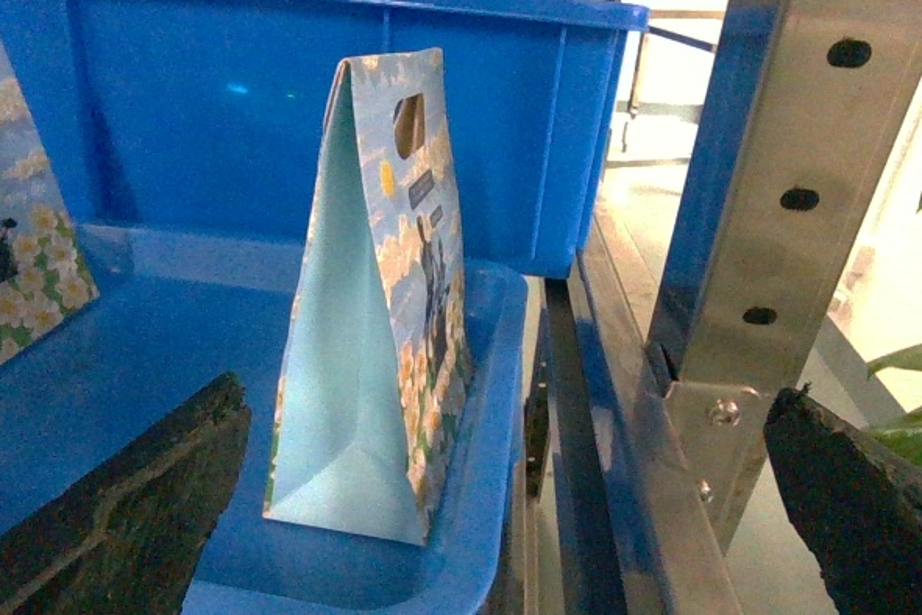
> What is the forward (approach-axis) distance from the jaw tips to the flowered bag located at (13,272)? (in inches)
7.5
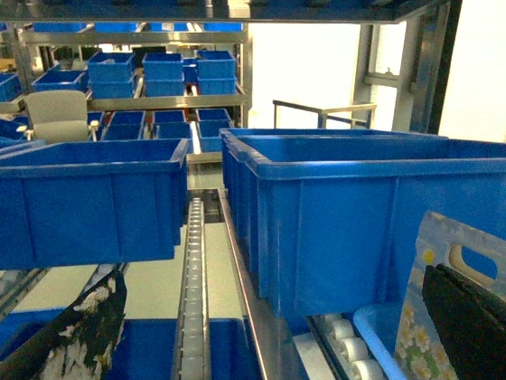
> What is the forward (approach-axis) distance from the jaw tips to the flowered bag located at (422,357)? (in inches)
4.4
